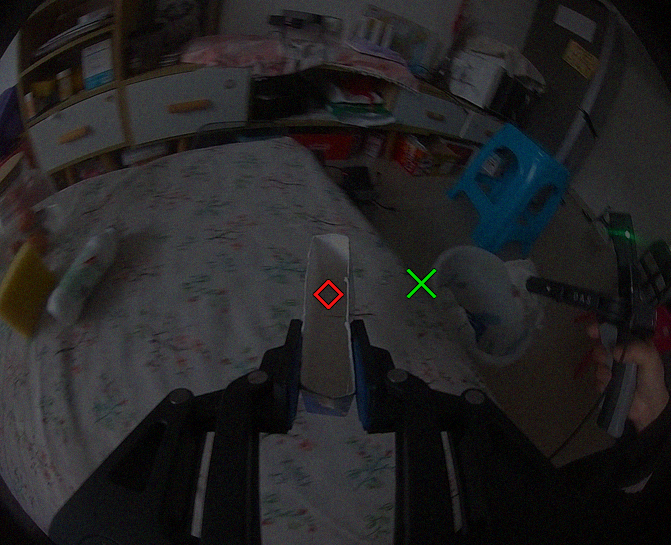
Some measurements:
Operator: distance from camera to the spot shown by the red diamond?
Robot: 4.8 in
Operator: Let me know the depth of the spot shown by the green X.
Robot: 27.7 in
